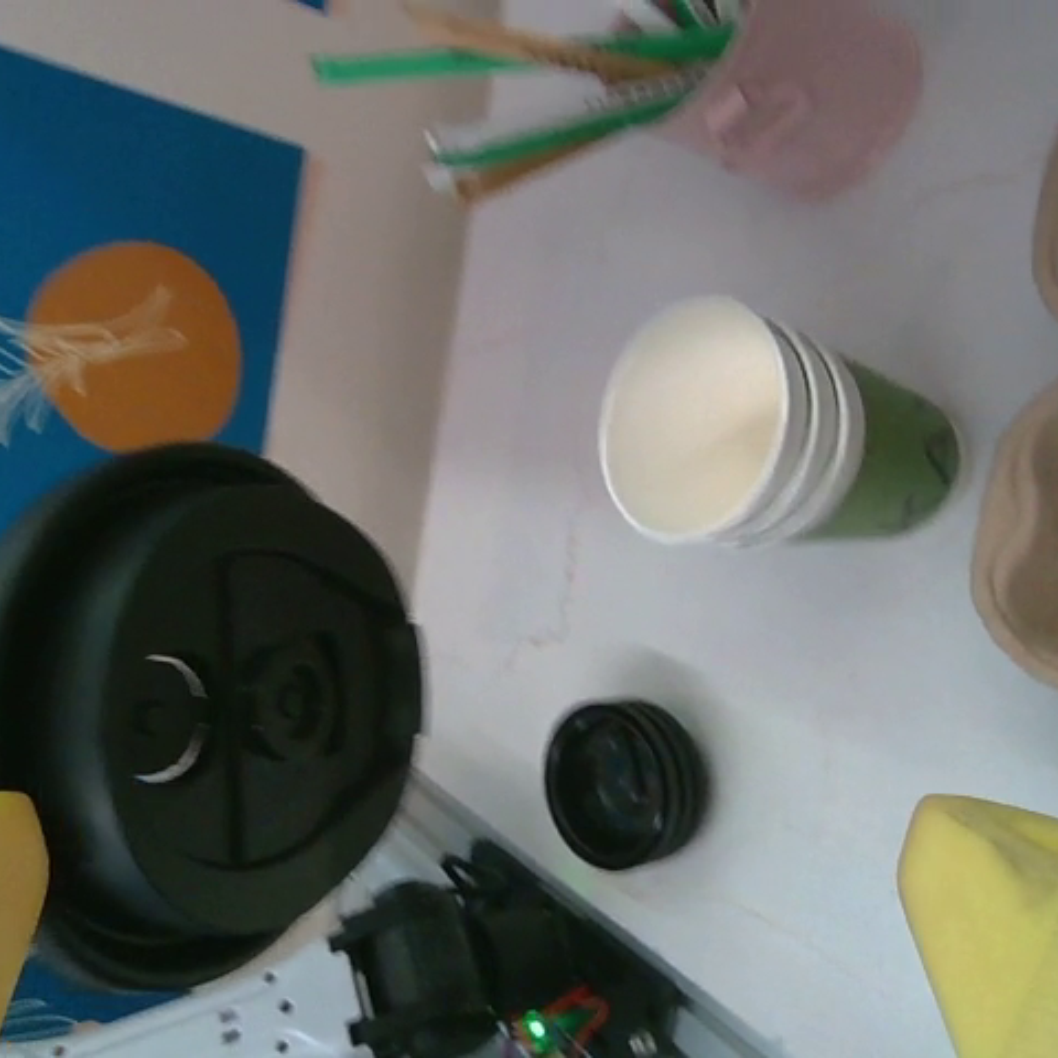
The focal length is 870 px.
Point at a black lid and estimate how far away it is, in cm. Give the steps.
Location: (179, 660)
Opposite edges: (71, 488), (304, 914)
Size in pixels = sqrt((304 - 71)**2 + (914 - 488)**2) = 486 px
True size ~ 7.6 cm
Depth = focal length * true size / size in pixels = 870 * 7.6 / 486 = 13.6 cm
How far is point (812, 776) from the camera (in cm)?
41.3
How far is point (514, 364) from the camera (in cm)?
65.4
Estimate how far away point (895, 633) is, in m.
0.385
